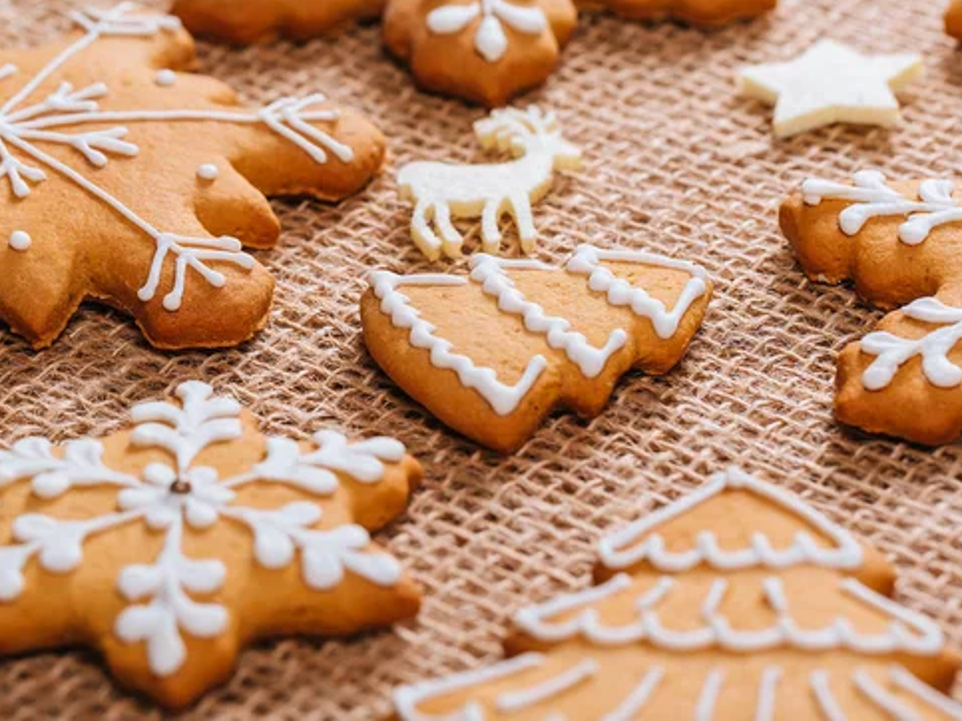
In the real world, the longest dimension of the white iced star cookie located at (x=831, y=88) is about 31 mm.
